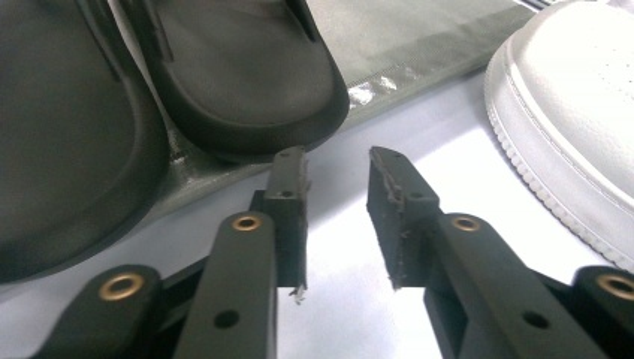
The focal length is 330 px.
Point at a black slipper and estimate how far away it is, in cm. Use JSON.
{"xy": [247, 78], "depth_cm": 14.9}
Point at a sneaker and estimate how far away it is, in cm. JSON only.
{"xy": [559, 71], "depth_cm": 15.5}
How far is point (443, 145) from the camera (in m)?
0.184
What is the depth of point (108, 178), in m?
0.111
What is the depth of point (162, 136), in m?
0.131
